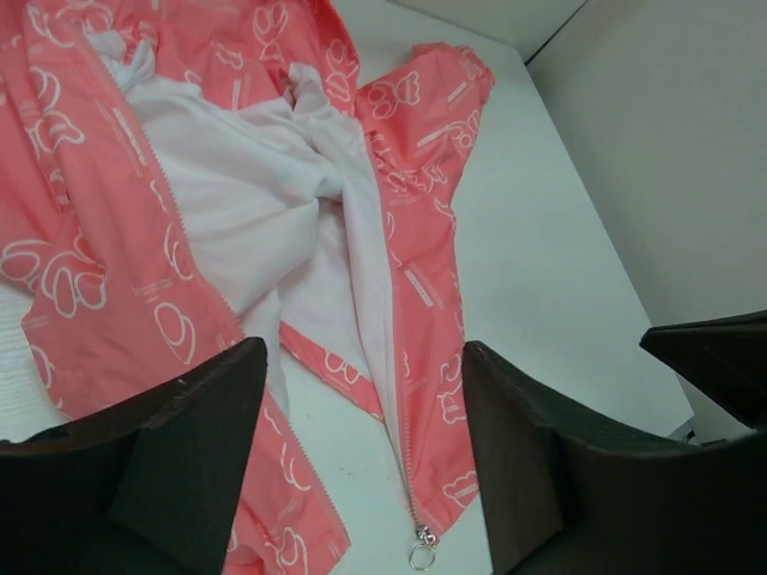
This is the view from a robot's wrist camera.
Relative to the jaws, the side-to-side position of the pink fabric at (126, 316) is 130 millimetres to the left.
Seen from the wrist camera, the zipper teeth at (86, 50) is offset from the fingertips by 177 millimetres to the left.
The along-axis distance from the fingertips to the zipper teeth at (86, 50) works out to 216 millimetres.
